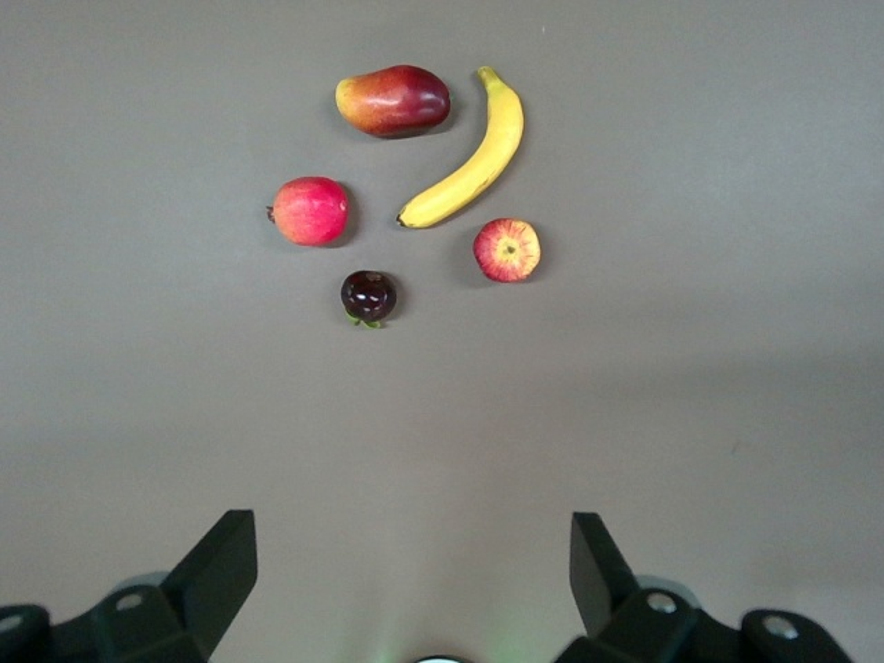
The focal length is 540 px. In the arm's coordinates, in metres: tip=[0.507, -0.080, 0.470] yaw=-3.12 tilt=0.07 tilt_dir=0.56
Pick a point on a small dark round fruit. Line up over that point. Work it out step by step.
Small dark round fruit: at (368, 296)
Spot straight below the gripper: (464, 338)
Offset right in the picture ≈ -0.101 m
Offset up in the picture ≈ 0.055 m
Picture right, in the arm's axes = (cos(yaw), sin(yaw)) = (cos(-3.12), sin(-3.12)) = (-1.000, -0.022)
Picture up, in the arm's axes = (-sin(yaw), cos(yaw)) = (0.022, -1.000)
Move = offset right * picture right + offset up * picture up = -0.101 * (-1.000, -0.022) + 0.055 * (0.022, -1.000) = (0.102, -0.053) m
New position = tip + move = (0.507, -0.080) + (0.102, -0.053) = (0.609, -0.133) m
Length of the move = sqrt(0.102^2 + (-0.053)^2) = 0.115 m
Already lined up (within 0.02 m)? 0.115 >= 0.02, so no
